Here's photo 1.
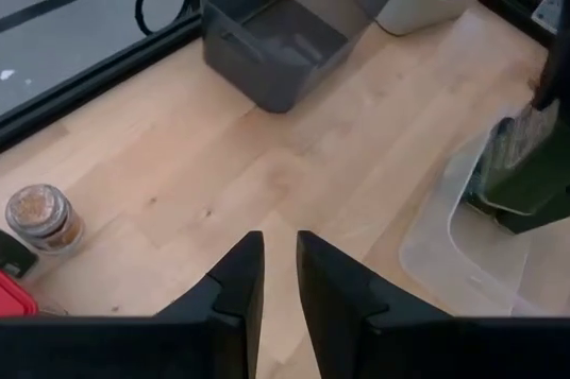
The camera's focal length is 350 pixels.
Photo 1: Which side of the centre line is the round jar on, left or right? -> Left.
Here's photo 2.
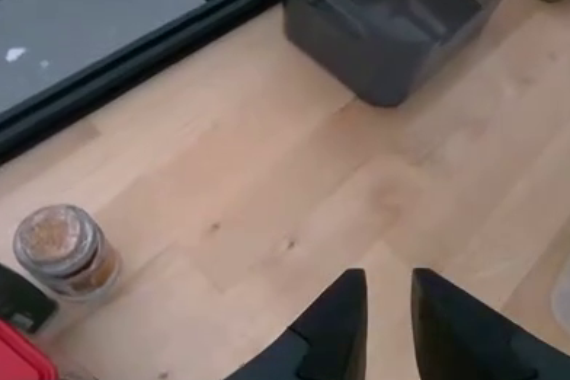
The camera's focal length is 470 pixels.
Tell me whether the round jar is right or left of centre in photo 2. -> Left.
